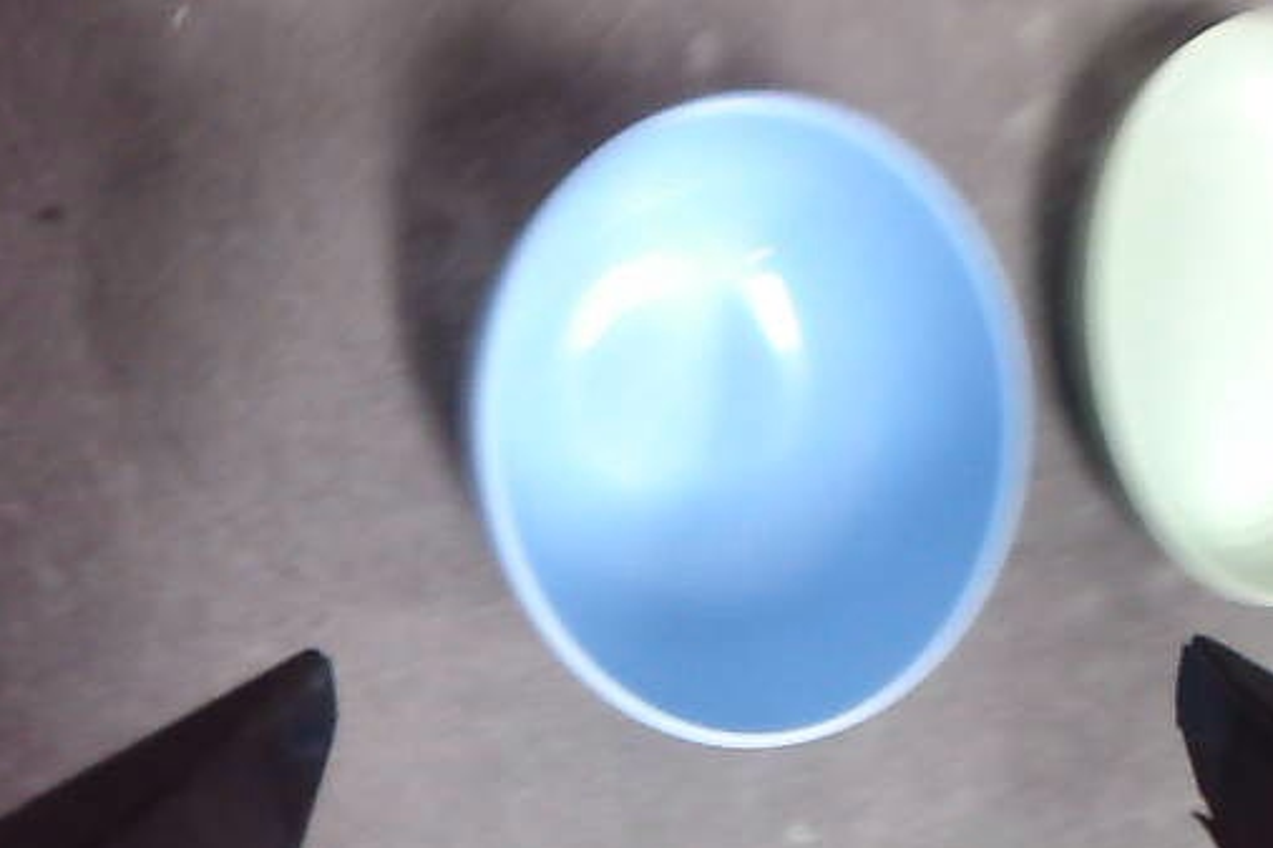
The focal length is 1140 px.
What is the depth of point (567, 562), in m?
0.256
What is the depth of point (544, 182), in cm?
27.4
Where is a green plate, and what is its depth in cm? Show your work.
Location: (1271, 323)
Edges: (1269, 11), (1269, 602)
Size in pixels = 602 - 11 = 591 px
Actual size ≈ 20.1 cm
Distance from the camera = focal length × actual size / size in pixels = 1140 × 20.1 / 591 = 38.8 cm
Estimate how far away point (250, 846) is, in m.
0.105
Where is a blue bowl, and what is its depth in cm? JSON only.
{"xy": [750, 431], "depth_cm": 29.5}
